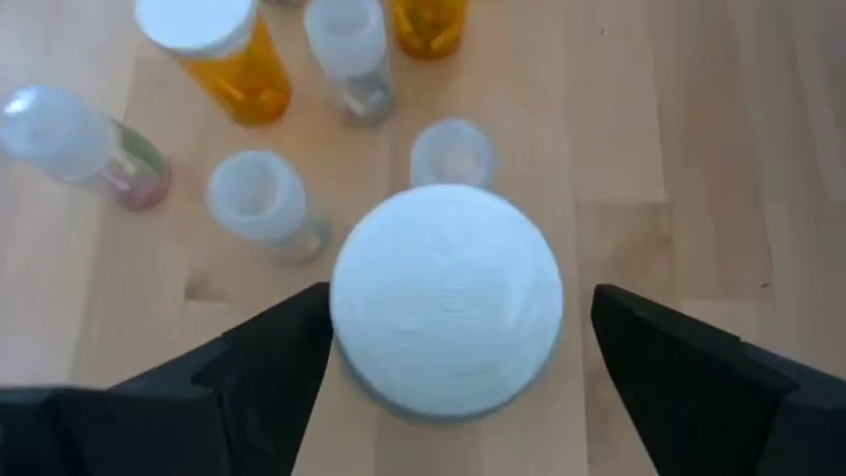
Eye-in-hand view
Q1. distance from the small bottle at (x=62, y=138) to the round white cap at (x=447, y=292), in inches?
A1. 6.5

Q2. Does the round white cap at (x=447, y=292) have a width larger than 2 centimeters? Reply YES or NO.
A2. YES

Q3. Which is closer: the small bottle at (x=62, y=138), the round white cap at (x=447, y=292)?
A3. round white cap

